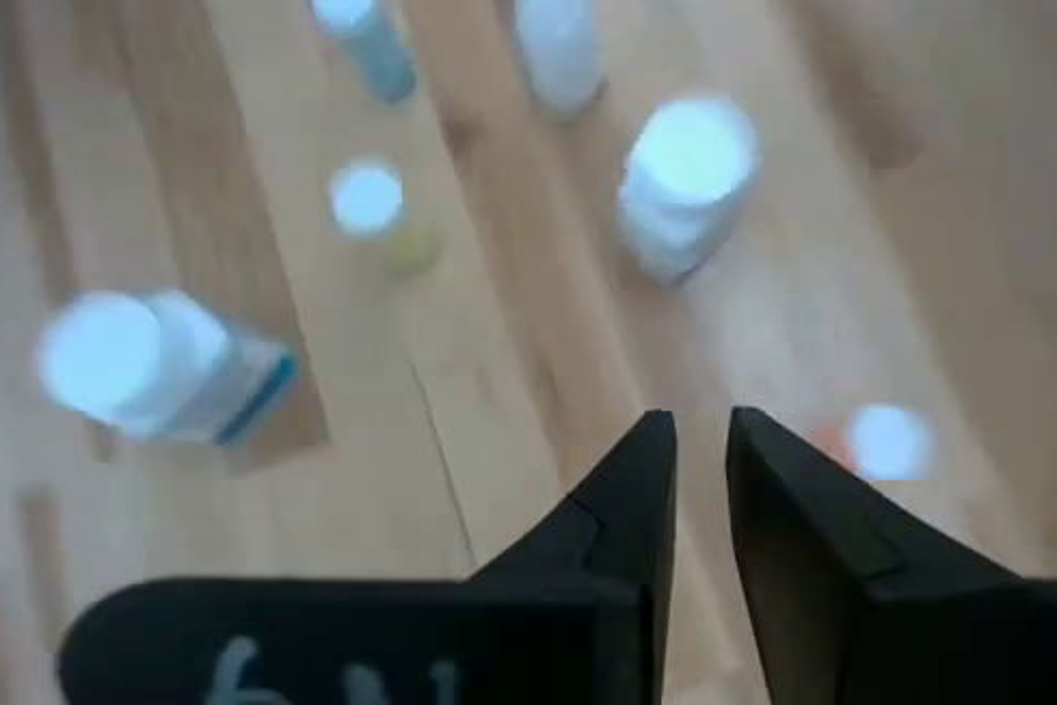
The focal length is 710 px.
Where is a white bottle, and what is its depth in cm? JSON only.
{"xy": [163, 370], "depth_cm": 23.0}
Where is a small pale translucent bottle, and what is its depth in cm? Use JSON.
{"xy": [375, 217], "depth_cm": 26.1}
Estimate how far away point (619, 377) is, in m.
0.311
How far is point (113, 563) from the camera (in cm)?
29.3
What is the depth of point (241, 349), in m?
0.265
